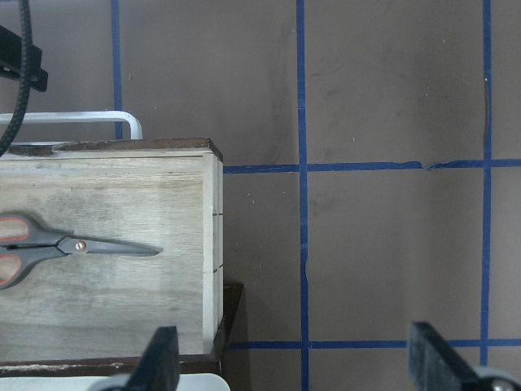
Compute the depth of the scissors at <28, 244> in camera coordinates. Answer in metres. Roughly 0.388 m from the viewpoint.
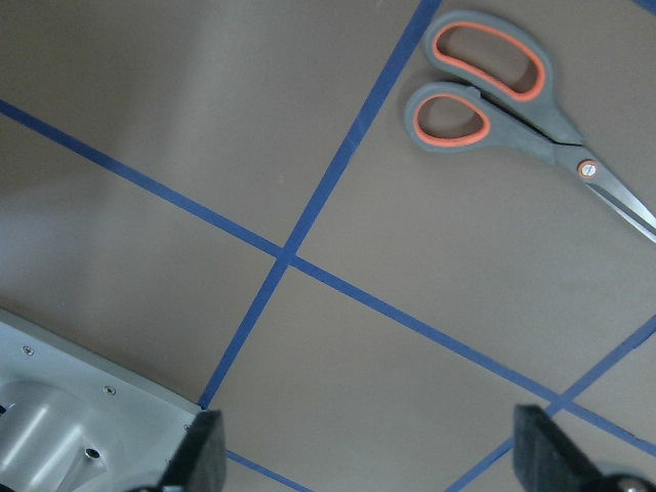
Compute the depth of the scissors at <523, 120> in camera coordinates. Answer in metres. Roughly 0.270 m from the viewpoint.
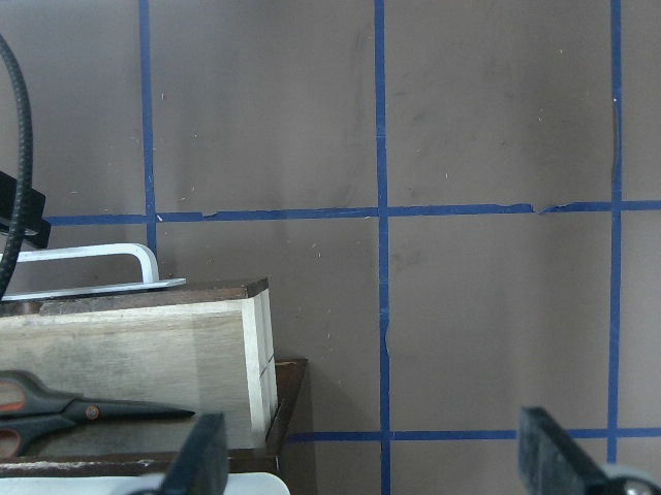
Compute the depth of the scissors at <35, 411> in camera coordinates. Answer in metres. Roughly 0.388 m from the viewpoint.
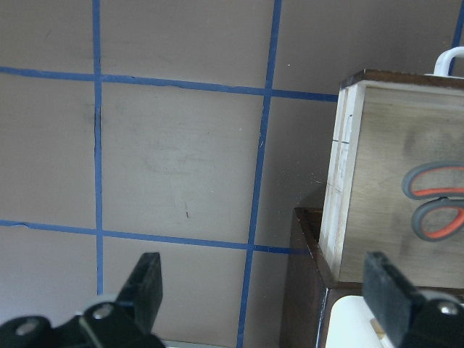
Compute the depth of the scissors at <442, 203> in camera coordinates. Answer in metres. Roughly 0.373 m from the viewpoint.
